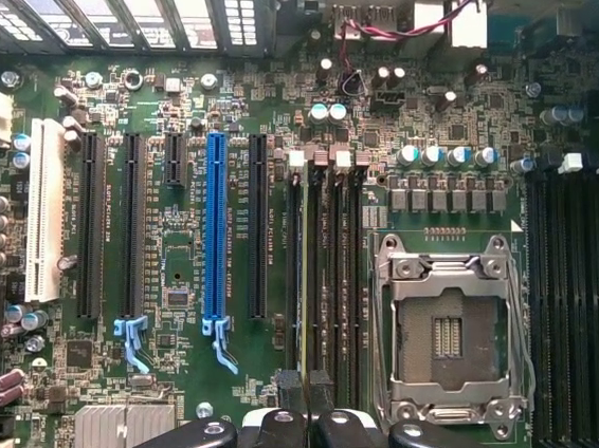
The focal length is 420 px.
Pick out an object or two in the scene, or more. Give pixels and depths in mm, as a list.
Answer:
- ram (305,271): 205 mm
- empty CPU socket (449,334): 212 mm

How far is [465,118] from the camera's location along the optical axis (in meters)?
0.221

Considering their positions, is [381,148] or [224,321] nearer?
[224,321]

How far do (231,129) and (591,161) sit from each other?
181mm

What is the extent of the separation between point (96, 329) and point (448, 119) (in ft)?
0.683

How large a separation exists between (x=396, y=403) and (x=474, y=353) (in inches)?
1.86

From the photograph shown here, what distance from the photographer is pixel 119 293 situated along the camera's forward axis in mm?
202

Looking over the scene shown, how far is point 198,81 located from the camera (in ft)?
0.695

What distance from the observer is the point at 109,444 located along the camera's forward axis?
0.623ft

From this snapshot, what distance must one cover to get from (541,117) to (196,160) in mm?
183

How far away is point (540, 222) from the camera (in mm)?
219

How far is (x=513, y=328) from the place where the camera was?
21.5 centimetres

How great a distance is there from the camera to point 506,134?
0.731ft

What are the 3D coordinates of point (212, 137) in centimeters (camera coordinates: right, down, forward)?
(-4.3, -4.2, 20.2)

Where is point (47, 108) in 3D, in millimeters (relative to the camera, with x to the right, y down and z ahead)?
(-128, -59, 204)

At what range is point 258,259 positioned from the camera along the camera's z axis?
0.204 meters
